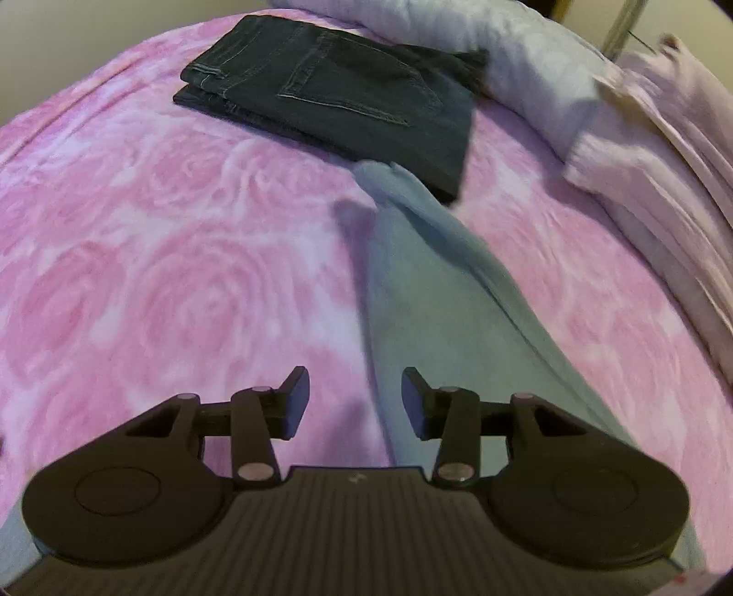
[request] Quick one: depth of the point at (237, 42)?
[reply] 309 millimetres
[request] The point at (312, 140) farther than the point at (212, 363) by?
[reply] 102 millimetres
[request] Check whether the distance from the camera to the point at (219, 151) exceeds 550 millimetres.
[reply] No
[request] i need the depth for the point at (536, 168)
[reply] 341 millimetres
[request] Please tell me whether the point at (199, 171) or the point at (557, 129) is farther from the camera.
[reply] The point at (557, 129)
